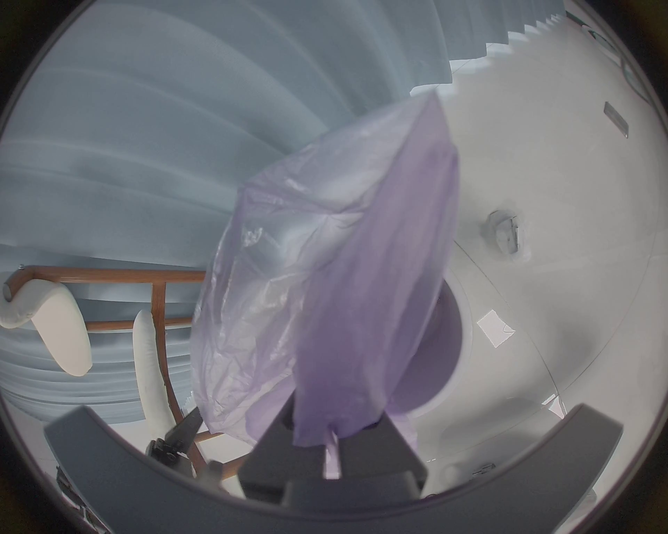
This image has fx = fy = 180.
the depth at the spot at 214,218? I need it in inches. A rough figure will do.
It's 14 in away.
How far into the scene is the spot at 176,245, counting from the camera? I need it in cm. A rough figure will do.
Depth: 30 cm.
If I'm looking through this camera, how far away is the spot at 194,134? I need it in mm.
193 mm.
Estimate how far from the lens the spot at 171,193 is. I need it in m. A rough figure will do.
Looks like 0.26 m.
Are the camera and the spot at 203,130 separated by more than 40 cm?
no
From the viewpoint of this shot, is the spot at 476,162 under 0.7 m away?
yes
